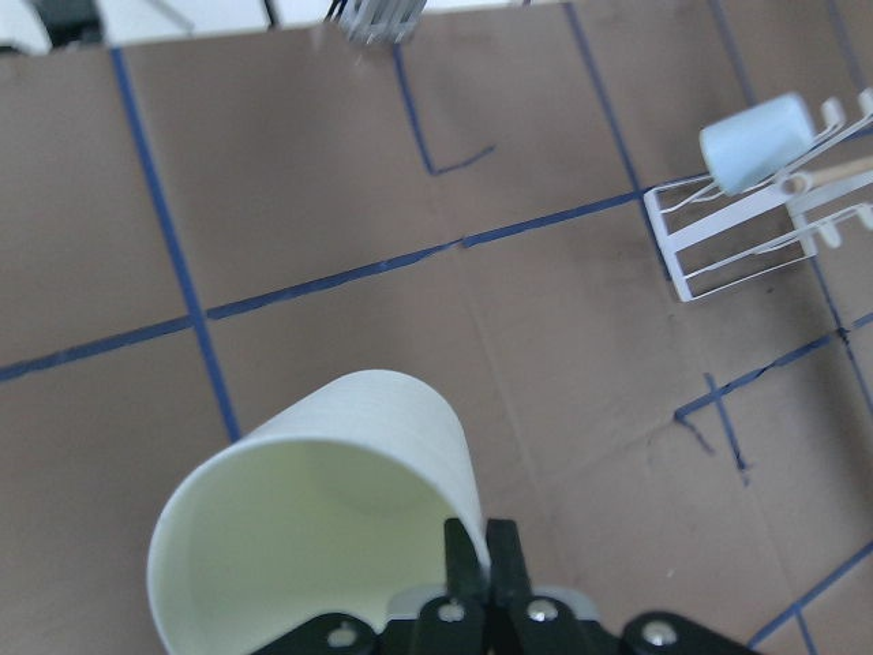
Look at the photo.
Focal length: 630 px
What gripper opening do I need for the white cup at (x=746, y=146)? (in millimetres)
Best guess: 68 millimetres.
